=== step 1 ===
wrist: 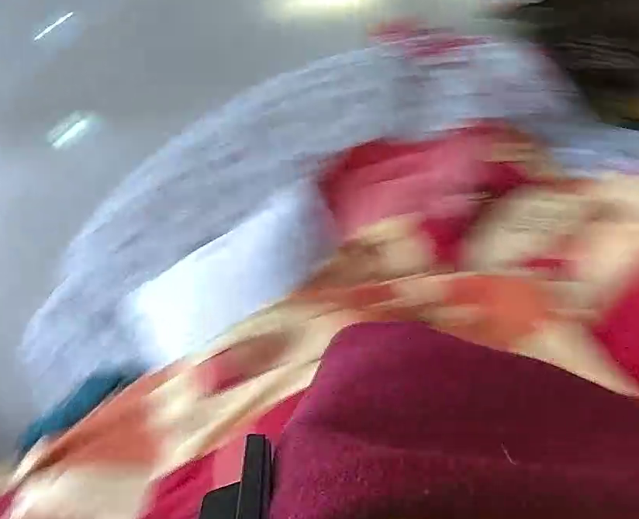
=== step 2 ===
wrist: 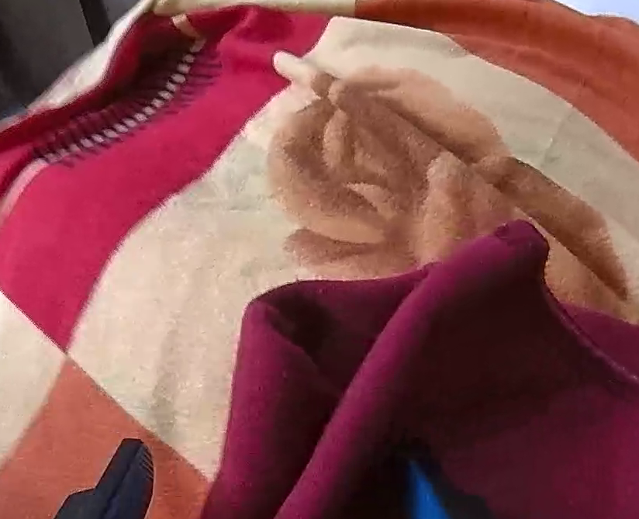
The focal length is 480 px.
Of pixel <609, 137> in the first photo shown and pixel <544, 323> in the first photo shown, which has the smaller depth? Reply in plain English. Pixel <544, 323> in the first photo shown is in front.
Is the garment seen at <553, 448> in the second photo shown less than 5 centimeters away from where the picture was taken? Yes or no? no
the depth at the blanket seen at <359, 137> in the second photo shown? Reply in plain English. Looks like 21.9 centimeters.
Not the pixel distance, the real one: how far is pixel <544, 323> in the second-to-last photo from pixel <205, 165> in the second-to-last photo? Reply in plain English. Estimated: 71.0 centimeters.
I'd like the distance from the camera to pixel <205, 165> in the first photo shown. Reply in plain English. Estimated at 90.4 centimeters.
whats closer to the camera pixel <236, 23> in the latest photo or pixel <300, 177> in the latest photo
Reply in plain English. Pretty sure it's pixel <300, 177> in the latest photo.
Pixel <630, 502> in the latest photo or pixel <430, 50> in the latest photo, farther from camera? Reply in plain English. It would be pixel <430, 50> in the latest photo.
